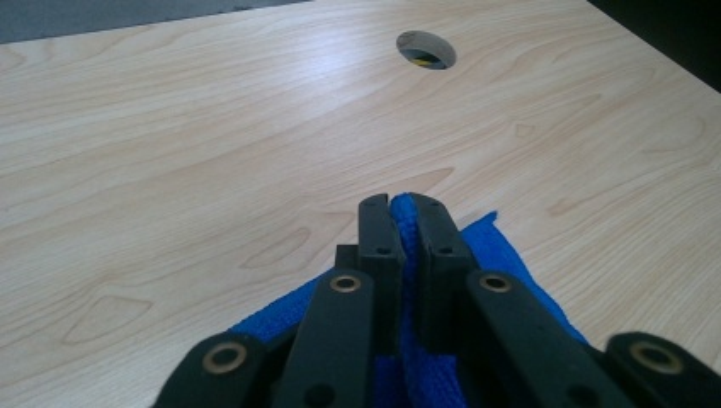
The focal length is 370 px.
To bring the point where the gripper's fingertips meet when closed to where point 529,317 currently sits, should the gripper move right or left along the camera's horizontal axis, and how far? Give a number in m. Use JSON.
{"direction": "right", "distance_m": 0.019}

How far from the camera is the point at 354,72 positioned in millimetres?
258

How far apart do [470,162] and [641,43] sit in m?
0.292

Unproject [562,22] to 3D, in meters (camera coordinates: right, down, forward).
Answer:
(0.199, -0.180, 0.363)

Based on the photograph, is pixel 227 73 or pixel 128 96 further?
pixel 227 73

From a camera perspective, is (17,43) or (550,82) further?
(550,82)

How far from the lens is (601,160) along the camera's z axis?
25.6 centimetres

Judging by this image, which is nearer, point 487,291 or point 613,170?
point 487,291

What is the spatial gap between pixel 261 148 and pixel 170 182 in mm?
49

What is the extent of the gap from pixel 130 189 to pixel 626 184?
29.9cm

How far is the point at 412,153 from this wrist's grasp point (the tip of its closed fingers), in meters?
0.119

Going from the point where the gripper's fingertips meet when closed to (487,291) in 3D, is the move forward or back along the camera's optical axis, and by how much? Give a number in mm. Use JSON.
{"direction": "back", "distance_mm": 44}

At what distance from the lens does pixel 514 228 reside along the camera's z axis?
20.8 cm

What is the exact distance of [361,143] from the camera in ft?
0.726

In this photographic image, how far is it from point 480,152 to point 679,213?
0.139m

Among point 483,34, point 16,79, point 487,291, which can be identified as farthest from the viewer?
point 483,34

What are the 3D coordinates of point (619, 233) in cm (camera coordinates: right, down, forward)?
(15.6, 1.8, 22.1)

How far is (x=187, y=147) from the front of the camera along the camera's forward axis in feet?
0.644

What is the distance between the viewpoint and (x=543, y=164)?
0.243m

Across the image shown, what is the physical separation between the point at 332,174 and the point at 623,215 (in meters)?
0.185

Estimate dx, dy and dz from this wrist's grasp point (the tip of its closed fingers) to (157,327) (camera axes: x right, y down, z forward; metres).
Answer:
(-0.091, 0.042, 0.033)

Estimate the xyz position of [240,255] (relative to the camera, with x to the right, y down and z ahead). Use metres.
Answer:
(-0.055, 0.024, 0.169)

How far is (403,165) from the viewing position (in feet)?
0.715

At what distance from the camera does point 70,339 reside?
13.8cm

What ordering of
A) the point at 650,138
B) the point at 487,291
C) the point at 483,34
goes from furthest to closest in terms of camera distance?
1. the point at 483,34
2. the point at 650,138
3. the point at 487,291

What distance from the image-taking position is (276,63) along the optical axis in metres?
0.247

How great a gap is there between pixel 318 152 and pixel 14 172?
5.65 inches
